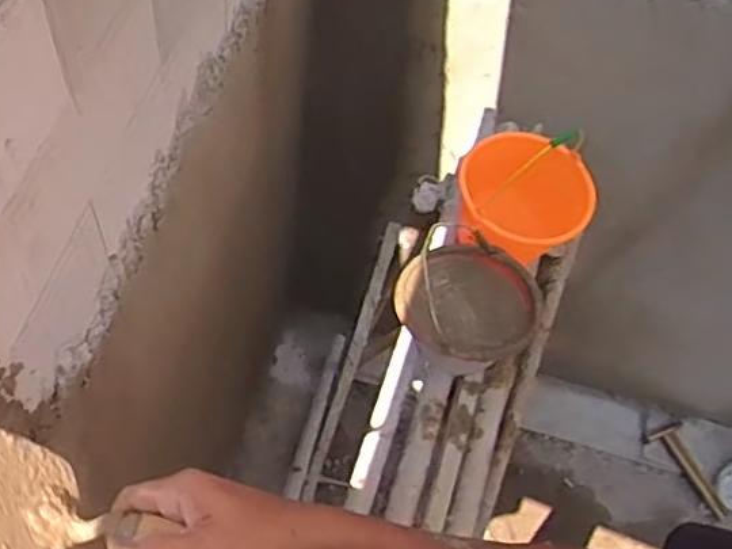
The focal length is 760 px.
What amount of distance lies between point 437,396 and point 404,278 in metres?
0.262

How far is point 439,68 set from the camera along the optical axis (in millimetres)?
2391

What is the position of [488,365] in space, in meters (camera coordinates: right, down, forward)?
(0.242, 0.185, 1.555)

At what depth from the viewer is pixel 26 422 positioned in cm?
104.8

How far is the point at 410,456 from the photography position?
1.556 meters

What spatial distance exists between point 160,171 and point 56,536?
3.166ft

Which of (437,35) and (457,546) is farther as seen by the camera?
(437,35)

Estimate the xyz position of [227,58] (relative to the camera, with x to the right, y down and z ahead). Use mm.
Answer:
(-283, -432, 1538)

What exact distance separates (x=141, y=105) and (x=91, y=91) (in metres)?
0.211

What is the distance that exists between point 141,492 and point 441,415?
3.774 feet

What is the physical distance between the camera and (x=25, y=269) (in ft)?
3.059

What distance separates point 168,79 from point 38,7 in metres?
0.480

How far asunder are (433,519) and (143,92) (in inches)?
37.43

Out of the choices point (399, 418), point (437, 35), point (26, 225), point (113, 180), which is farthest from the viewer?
point (437, 35)

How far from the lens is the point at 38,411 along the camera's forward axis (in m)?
1.077

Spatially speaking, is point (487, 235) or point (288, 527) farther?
point (487, 235)

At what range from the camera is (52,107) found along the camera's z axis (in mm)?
891

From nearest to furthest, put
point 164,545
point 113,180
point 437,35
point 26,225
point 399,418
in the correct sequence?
point 164,545
point 26,225
point 113,180
point 399,418
point 437,35

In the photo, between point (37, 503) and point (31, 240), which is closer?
point (37, 503)

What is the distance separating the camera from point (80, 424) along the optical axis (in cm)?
128.7

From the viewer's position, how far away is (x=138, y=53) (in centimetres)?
113.4

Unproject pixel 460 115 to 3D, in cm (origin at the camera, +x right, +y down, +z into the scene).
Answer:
(27.8, -47.9, 241.4)

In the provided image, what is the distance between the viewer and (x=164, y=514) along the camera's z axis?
48.1cm
